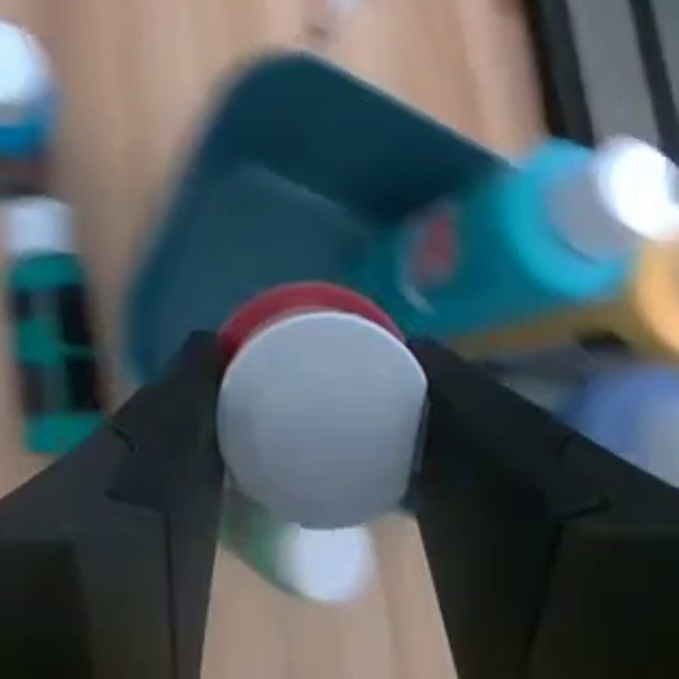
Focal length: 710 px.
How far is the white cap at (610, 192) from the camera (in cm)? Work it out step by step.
Actual size ≈ 2.9 cm
Edges: (587, 164), (652, 241)
Size in the image = √((652 − 587)² + (241 − 164)²) = 101 px
Distance from the camera = focal length × actual size ÷ size in the image = 710 × 2.9 ÷ 101 = 20.4 cm
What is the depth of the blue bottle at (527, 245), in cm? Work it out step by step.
Actual size ≈ 4.8 cm
Edges: (492, 170), (557, 310)
Size in the image = √((557 − 492)² + (310 − 170)²) = 154 px
Distance from the camera = focal length × actual size ÷ size in the image = 710 × 4.8 ÷ 154 = 22.1 cm
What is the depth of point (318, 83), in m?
0.273
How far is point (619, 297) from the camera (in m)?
0.219
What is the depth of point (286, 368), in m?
0.085
